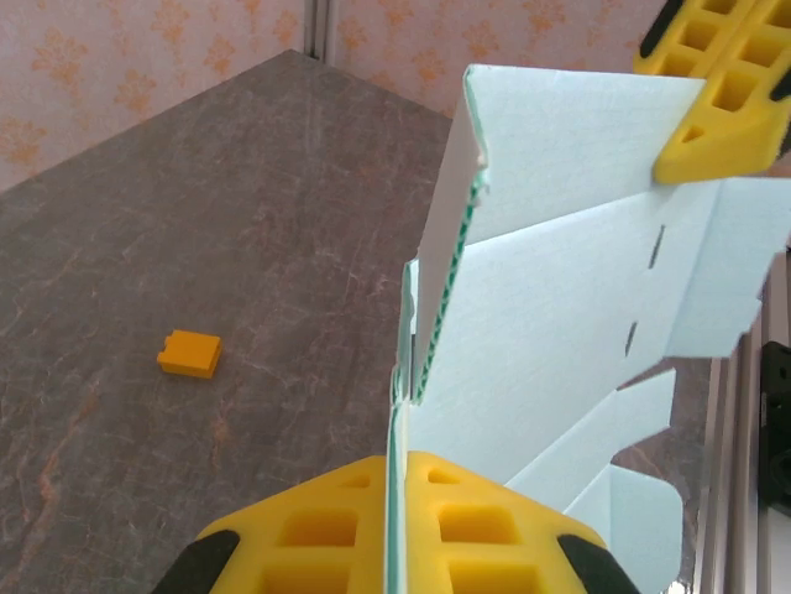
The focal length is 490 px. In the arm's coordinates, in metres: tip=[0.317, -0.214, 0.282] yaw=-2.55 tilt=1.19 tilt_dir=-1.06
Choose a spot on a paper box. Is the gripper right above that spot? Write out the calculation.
Paper box: at (558, 308)
Spot straight below the gripper: below the image
Error right in the image ≈ 0.057 m
Error up in the image ≈ 0.064 m
Image right, in the arm's axes = (cos(yaw), sin(yaw)) = (cos(-2.55), sin(-2.55)) = (-0.830, -0.558)
Image up, in the arm's axes = (-sin(yaw), cos(yaw)) = (0.558, -0.830)
Move = error right * image right + error up * image up = 0.057 * (-0.830, -0.558) + 0.064 * (0.558, -0.830) = (-0.012, -0.085) m
New position = tip + move = (0.317, -0.214) + (-0.012, -0.085) = (0.305, -0.299) m
Distance to move = sqrt((-0.012)^2 + (-0.085)^2) = 0.086 m
Lined up (within 0.02 m)? 0.086 >= 0.02, so no
